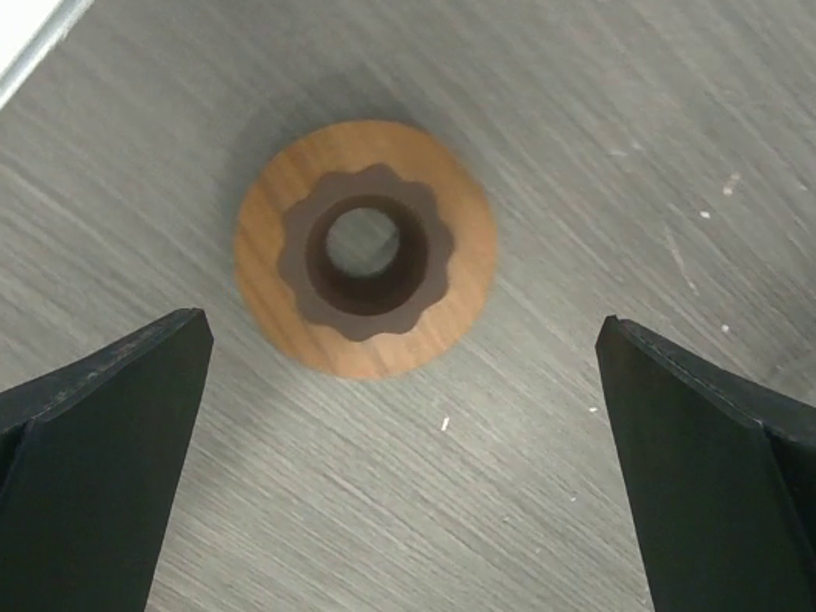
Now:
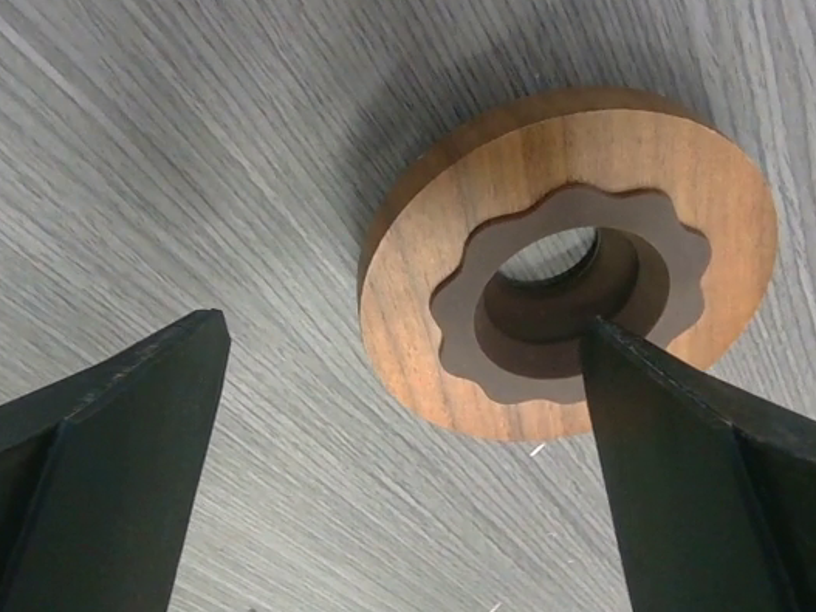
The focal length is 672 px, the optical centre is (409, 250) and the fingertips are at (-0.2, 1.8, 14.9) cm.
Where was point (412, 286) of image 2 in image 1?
[262, 260]
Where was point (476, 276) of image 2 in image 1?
[297, 243]
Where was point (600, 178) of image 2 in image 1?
[344, 167]
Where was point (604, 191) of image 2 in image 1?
[351, 173]
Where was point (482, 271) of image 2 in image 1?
[299, 239]
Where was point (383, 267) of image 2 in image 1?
[240, 250]
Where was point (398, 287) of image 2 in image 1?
[254, 263]
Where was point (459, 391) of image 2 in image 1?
[323, 337]
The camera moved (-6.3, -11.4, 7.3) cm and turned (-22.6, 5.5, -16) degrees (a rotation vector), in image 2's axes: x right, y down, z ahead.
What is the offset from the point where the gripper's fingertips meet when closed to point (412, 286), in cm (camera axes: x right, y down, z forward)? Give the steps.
Same point in image 1: (262, 260)
Lens distortion: small
Corrected for the turn = (262, 260) rotated by (22.6, -5.5, 16) degrees = (219, -76)
Parallax in y = -76 − 286 = -362 px
Pixels from centre = -76 − 250 = -326 px
Depth = (focal length × move down − pixels from centre × move ahead) / parallax = (672 × (-11.4) − (-326) × 7.3) / (-362) = (-7660.8 − (-2379.8)) / (-362) = -5281 / (-362) = 14.6 cm
Right of the camera = (x − centre x) × depth / focal length = (412 − 409) × 14.6 / 672 = 0.1 cm
Down from the camera = (y − centre y) × depth / focal length = (286 − 250) × 14.6 / 672 = 0.8 cm
From the fingertips = (right, down, depth) − fingertips = (0.1, 0.8, 14.6) − (-0.2, 1.8, 14.9) = (0.3, -1.0, -0.3) cm
Between the fingers? maybe
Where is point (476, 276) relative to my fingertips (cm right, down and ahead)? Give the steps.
Same point in image 1: (297, 243)
Lens distortion: small
Corrected for the turn = (297, 243) rotated by (22.6, -5.5, 16) degrees = (262, -84)
Parallax in y = -84 − 276 = -360 px
Pixels from centre = -84 − 250 = -334 px
Depth = (focal length × move down − pixels from centre × move ahead) / parallax = (672 × (-11.4) − (-334) × 7.3) / (-360) = (-7660.8 − (-2438.2)) / (-360) = -5222.6 / (-360) = 14.5 cm
Right of the camera = (x − centre x) × depth / focal length = (476 − 409) × 14.5 / 672 = 1.4 cm
Down from the camera = (y − centre y) × depth / focal length = (276 − 250) × 14.5 / 672 = 0.6 cm
From the fingertips = (right, down, depth) − fingertips = (1.4, 0.6, 14.5) − (-0.2, 1.8, 14.9) = (1.6, -1.2, -0.4) cm
Between the fingers? maybe
